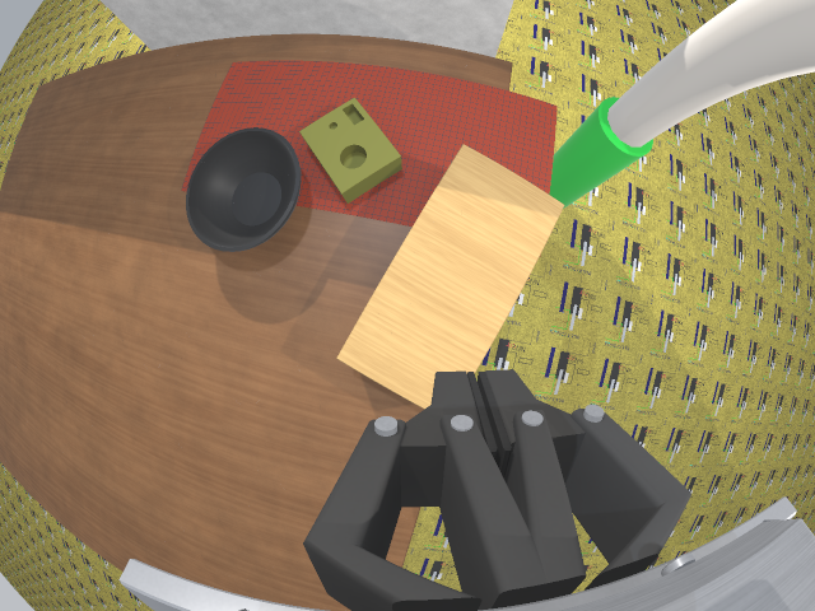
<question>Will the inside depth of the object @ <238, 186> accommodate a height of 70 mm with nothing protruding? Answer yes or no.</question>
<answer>no</answer>
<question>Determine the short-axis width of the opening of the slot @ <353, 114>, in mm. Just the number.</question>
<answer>13</answer>
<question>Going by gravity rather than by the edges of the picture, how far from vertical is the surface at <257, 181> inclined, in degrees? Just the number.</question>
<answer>90</answer>
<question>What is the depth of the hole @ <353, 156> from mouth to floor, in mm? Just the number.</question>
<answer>19</answer>
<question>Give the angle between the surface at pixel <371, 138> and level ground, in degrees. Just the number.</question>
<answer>0</answer>
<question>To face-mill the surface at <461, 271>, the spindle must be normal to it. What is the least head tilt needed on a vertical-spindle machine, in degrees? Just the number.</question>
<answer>0</answer>
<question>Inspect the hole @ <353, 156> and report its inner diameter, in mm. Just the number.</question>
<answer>28</answer>
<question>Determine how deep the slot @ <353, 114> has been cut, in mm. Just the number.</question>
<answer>15</answer>
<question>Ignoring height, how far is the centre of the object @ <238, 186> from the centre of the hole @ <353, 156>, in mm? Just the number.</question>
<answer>124</answer>
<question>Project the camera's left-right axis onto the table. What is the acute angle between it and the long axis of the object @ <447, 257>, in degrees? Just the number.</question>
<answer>60</answer>
